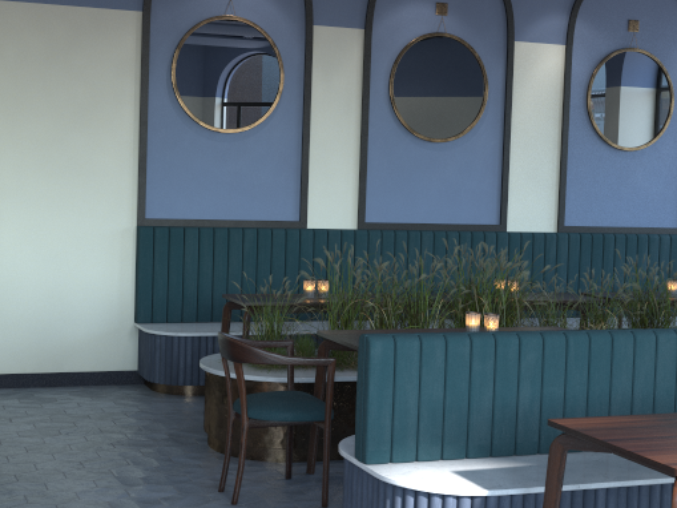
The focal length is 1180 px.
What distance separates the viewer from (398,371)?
4577mm

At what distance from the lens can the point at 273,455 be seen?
6.39m

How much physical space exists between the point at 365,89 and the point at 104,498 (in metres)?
4.40

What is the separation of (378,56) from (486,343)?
187 inches

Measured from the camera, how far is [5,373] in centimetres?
819

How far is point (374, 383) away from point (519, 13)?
5652mm

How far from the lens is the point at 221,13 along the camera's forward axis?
337 inches

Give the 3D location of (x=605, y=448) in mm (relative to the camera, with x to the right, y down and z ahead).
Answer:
(892, 651, 3974)

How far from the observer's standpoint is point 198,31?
8.51 meters

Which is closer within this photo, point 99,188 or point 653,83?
point 99,188

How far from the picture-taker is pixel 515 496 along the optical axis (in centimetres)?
434

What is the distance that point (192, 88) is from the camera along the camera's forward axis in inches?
336

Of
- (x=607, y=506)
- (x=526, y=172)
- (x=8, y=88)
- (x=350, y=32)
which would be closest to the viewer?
(x=607, y=506)

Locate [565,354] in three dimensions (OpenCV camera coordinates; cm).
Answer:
(93, 41, 487)

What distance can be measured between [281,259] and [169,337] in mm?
1149

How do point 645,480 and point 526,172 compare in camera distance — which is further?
point 526,172

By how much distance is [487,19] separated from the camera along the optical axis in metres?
9.38

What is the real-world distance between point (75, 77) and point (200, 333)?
2.00 m

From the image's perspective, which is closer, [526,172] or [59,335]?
[59,335]

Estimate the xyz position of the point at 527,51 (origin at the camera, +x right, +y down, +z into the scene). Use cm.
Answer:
(152, -163, 953)

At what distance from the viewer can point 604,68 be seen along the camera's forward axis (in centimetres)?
980

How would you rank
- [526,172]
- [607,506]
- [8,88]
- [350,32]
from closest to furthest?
[607,506], [8,88], [350,32], [526,172]

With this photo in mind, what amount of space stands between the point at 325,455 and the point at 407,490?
48.2 inches
